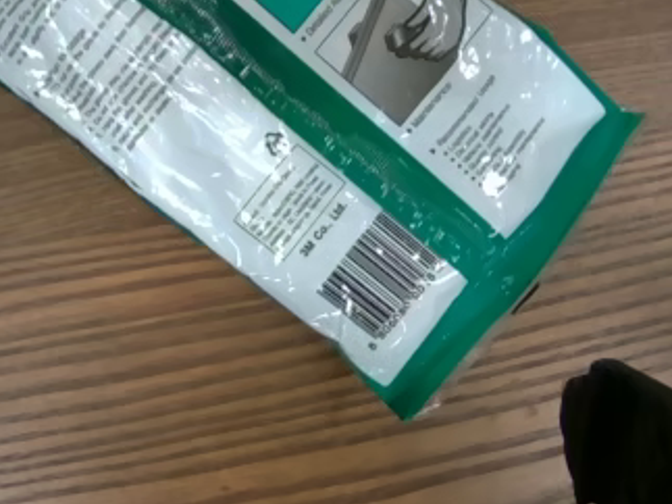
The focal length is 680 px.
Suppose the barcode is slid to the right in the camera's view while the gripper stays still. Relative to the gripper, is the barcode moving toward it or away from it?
away from it
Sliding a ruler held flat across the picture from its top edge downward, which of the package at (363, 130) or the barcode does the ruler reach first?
the package
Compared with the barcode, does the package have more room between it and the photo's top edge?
no
